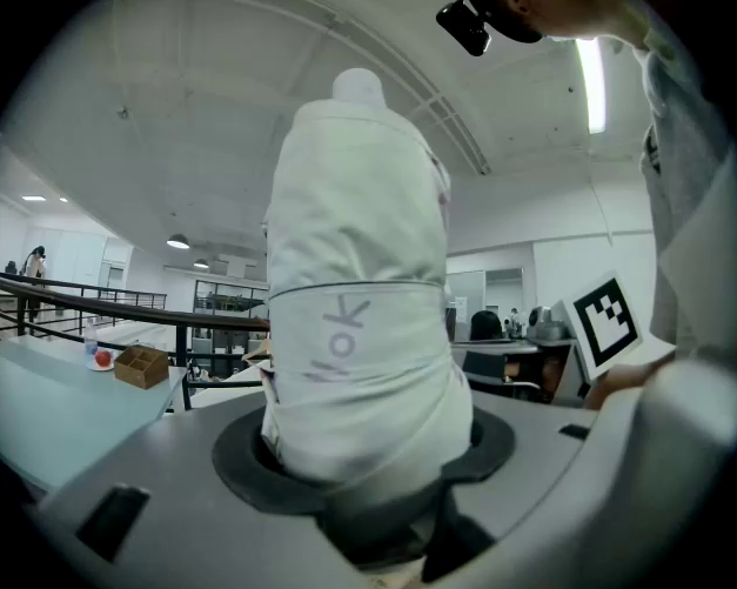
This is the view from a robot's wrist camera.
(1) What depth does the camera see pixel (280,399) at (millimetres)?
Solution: 65 millimetres
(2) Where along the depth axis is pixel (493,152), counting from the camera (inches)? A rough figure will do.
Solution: 74 inches
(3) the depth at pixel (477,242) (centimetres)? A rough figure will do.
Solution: 263 centimetres
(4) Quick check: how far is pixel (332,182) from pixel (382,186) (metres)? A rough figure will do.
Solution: 0.02 metres
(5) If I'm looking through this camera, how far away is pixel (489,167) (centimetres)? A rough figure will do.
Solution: 218 centimetres
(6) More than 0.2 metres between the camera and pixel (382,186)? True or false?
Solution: false
